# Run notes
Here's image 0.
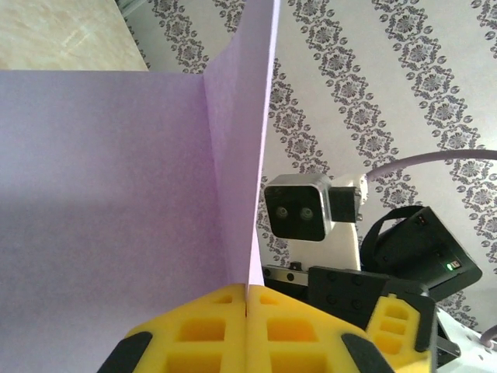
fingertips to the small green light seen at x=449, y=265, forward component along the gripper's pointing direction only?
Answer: 11.0 centimeters.
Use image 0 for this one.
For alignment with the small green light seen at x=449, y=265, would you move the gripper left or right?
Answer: Right.
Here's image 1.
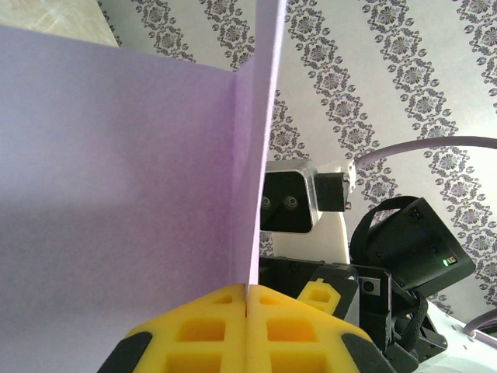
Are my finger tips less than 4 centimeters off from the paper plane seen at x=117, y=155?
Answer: No.
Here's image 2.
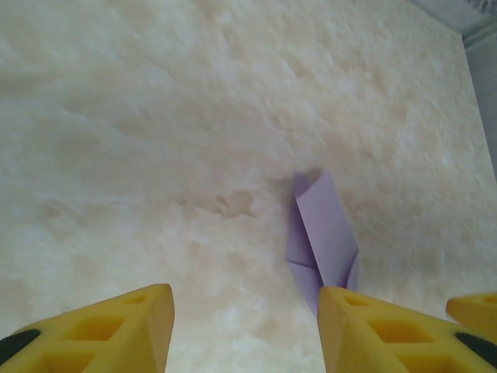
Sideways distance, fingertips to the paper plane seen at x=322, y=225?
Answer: Right: 8.4 centimeters.
